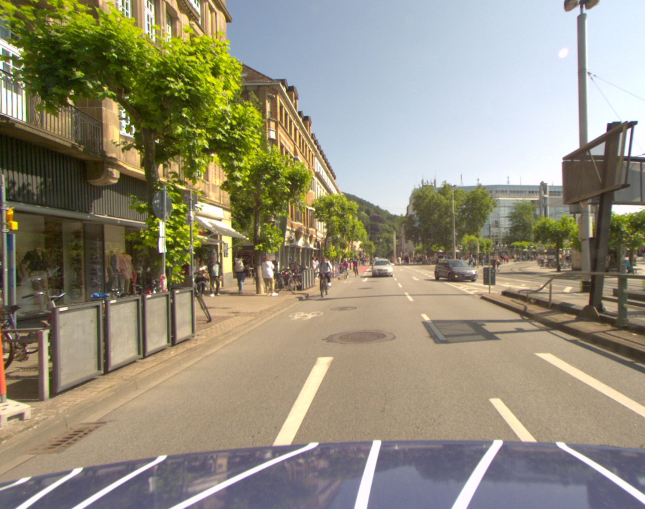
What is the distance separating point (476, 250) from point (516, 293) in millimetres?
41665

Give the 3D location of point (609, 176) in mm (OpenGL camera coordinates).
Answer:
(5838, 1592, -6460)

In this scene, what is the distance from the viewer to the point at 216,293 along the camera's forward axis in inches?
603

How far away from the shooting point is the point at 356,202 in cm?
3498

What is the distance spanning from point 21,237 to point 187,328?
19.8 feet

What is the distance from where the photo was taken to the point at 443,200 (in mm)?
70742

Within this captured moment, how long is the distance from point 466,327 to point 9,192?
1110 cm

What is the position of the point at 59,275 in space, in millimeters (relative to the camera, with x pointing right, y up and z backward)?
(-7225, -618, -11455)

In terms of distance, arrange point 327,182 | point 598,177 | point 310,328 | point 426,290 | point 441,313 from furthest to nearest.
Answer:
point 327,182 → point 426,290 → point 441,313 → point 310,328 → point 598,177

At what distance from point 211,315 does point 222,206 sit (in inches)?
379

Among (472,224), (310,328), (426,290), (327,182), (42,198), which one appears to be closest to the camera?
(310,328)

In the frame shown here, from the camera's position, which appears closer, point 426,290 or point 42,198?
point 42,198

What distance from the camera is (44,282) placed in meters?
10.3

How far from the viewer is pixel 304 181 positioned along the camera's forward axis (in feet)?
50.8

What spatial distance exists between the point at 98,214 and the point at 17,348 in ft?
26.0

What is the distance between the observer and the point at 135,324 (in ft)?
18.8

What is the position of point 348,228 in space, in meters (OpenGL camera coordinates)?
(3.23, 2.83, -39.34)

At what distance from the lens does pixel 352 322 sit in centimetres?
943

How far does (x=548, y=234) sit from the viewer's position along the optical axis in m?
32.7

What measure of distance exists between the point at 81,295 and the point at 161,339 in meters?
5.97

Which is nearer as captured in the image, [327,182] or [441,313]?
[441,313]

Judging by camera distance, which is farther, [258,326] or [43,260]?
[43,260]

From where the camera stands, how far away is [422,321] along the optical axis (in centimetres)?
1024
